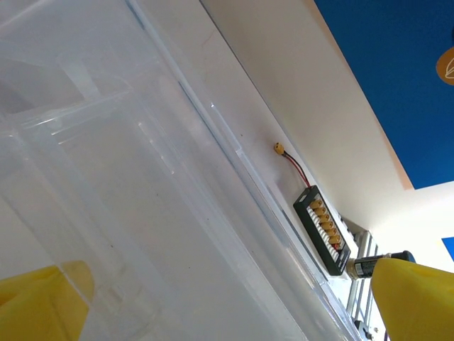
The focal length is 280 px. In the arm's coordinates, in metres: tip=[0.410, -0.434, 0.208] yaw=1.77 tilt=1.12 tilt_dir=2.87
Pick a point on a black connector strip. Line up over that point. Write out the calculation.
Black connector strip: pixel (323, 229)
Going straight down, the gripper lands at: (75, 296)
Offset right in the image ≈ 0.358 m
Offset up in the image ≈ 0.115 m
Image right, in the arm's axes = (cos(yaw), sin(yaw)) = (cos(1.77), sin(1.77)) = (-0.198, 0.980)
Image up, in the arm's axes = (-sin(yaw), cos(yaw)) = (-0.980, -0.198)
Move = offset right × image right + offset up × image up = 0.358 × (-0.198, 0.980) + 0.115 × (-0.980, -0.198) = (-0.184, 0.328) m
Goal = tip + move = (0.410, -0.434) + (-0.184, 0.328) = (0.226, -0.106) m
Length of the move = √((-0.184)² + 0.328²) = 0.376 m
Lined up before moving (within 0.02 m)? 0.376 ≥ 0.02, so no
